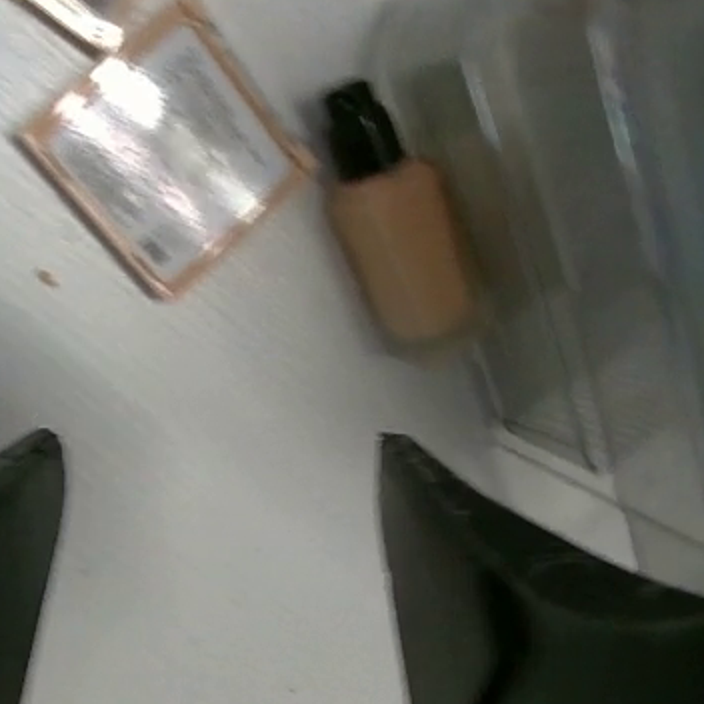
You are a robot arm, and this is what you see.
The foundation bottle at (393, 235) is approximately 4.0 cm in width.
From one end to the other, the foundation bottle at (393, 235) is roughly 9.3 cm.
The range from the camera to the palette at (165, 145) is 25.3 cm.
